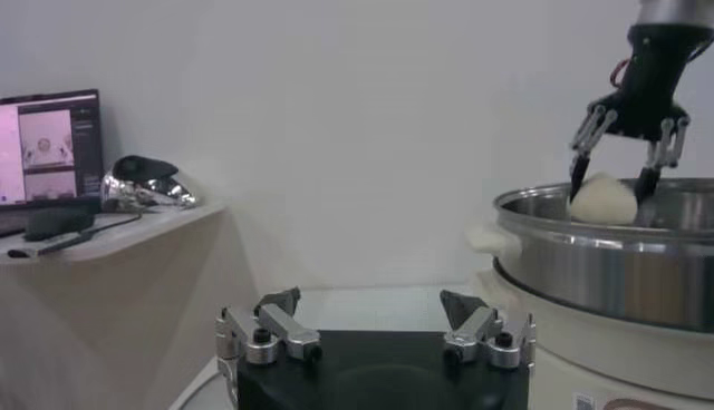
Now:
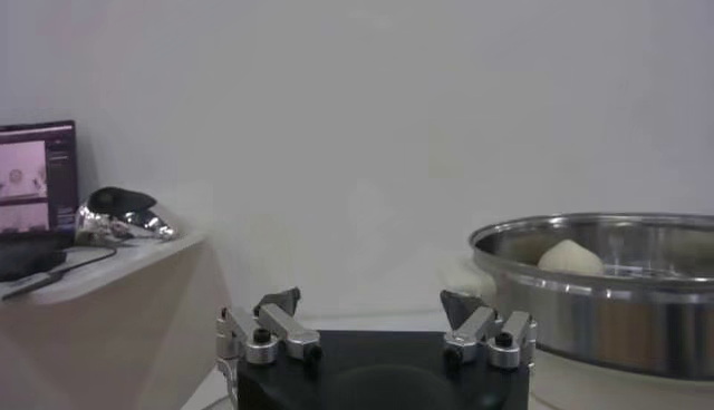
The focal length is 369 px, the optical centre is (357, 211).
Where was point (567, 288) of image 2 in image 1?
[597, 243]
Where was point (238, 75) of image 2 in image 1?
[257, 42]
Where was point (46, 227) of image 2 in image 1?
[74, 195]
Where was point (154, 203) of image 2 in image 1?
[176, 171]
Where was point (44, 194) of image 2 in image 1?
[70, 162]
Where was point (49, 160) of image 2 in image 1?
[75, 129]
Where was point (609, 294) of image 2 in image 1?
[642, 248]
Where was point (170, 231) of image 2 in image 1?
[191, 198]
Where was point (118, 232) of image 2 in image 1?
[142, 199]
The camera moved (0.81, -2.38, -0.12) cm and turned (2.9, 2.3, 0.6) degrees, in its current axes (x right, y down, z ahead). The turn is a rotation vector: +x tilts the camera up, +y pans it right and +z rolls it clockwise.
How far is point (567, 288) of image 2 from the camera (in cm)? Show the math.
Same point in image 1: (597, 243)
Lens distortion: small
Without the rotation = (597, 243) rotated by (-2.9, -2.3, -0.6) degrees = (578, 258)
Shift in y = 258 - 288 = -30 px
Pixels from centre = 258 - 211 = 47 px
Depth = (focal length · move down - pixels from centre · move ahead) / shift = (369 · (-2.38) - 47 · (-0.12)) / (-30) = (-878.22 - (-5.64)) / (-30) = -872.58 / (-30) = 29.1 cm
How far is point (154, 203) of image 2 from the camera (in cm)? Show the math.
Same point in image 1: (176, 171)
Lens distortion: small
Without the rotation = (176, 171) rotated by (-2.9, -2.3, -0.6) degrees = (158, 191)
Shift in y = 191 - 203 = -12 px
Pixels from centre = 191 - 211 = -20 px
Depth = (focal length · move down - pixels from centre · move ahead) / shift = (369 · (-2.38) - (-20) · (-0.12)) / (-12) = (-878.22 - 2.4) / (-12) = -880.62 / (-12) = 73.4 cm
